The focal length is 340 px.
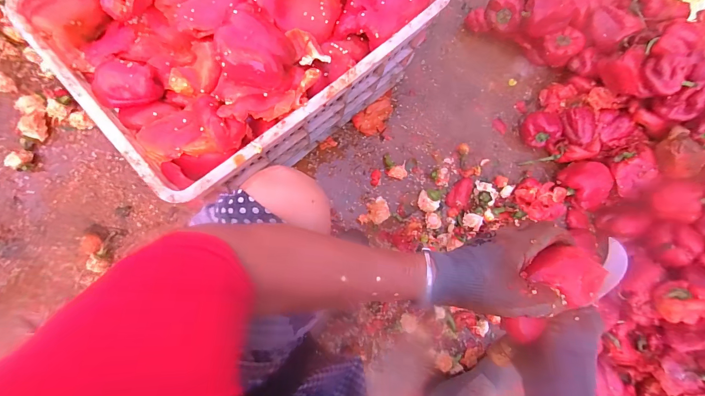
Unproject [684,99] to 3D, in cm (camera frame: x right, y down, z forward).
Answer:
(64.6, -19.2, 64.0)

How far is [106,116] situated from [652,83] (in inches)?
36.32

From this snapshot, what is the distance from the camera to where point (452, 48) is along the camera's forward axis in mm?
816

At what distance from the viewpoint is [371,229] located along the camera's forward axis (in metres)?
0.765

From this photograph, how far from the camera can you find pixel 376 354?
30.01 inches

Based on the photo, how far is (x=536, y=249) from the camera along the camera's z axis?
31.7 cm

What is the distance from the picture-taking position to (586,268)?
0.313 metres

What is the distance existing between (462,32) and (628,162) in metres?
0.472

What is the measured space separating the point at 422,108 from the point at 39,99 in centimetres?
80.8

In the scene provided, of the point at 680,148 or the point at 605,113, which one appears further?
the point at 605,113

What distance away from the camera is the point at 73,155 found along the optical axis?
0.733m

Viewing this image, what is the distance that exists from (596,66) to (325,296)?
786mm

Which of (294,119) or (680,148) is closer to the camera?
(294,119)

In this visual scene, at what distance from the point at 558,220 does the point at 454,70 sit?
0.445 metres

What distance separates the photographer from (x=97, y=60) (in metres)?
0.455

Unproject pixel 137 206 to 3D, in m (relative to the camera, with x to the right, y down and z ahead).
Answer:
(-0.454, 0.017, 0.736)

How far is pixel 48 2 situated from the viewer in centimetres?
44.6

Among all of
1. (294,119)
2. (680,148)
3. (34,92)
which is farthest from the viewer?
(34,92)

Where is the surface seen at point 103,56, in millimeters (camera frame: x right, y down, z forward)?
(-328, -187, 459)

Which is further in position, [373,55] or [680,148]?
[680,148]

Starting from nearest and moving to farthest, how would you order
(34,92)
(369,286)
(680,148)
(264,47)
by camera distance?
1. (369,286)
2. (264,47)
3. (680,148)
4. (34,92)

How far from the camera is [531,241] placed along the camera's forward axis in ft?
1.042

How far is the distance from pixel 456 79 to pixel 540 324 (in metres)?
0.642
